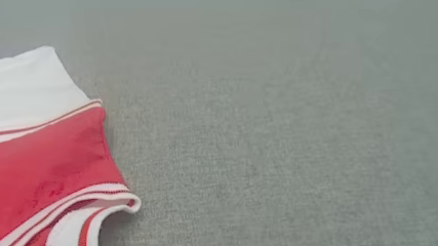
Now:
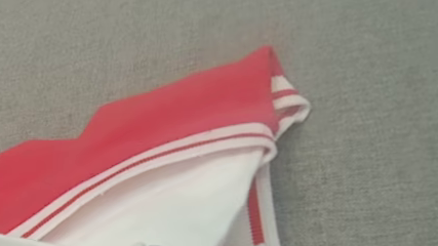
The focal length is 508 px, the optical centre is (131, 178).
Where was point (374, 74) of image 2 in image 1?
[194, 186]
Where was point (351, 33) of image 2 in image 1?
[180, 155]
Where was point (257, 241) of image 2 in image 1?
out of view
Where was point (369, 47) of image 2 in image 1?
[192, 167]
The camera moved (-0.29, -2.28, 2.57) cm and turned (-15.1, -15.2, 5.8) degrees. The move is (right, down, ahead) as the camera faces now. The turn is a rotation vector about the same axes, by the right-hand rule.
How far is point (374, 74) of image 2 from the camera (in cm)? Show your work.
In image 1: (194, 186)
Lens distortion: small
Corrected for the turn = (194, 186) rotated by (15.1, 15.2, -5.8) degrees = (338, 30)
Shift in y = 30 - 74 = -44 px
Pixels from centre = 30 - 178 = -148 px
Depth = (focal length * move down - pixels from centre * move ahead) / shift = (508 * (-2.28) - (-148) * 2.57) / (-44) = (-1158.24 - (-380.36)) / (-44) = -777.88 / (-44) = 17.7 cm
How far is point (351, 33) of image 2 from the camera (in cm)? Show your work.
In image 1: (180, 155)
Lens distortion: small
Corrected for the turn = (180, 155) rotated by (15.1, 15.2, -5.8) degrees = (320, -4)
Shift in y = -4 - 33 = -37 px
Pixels from centre = -4 - 178 = -182 px
Depth = (focal length * move down - pixels from centre * move ahead) / shift = (508 * (-2.28) - (-182) * 2.57) / (-37) = (-1158.24 - (-467.74)) / (-37) = -690.5 / (-37) = 18.7 cm
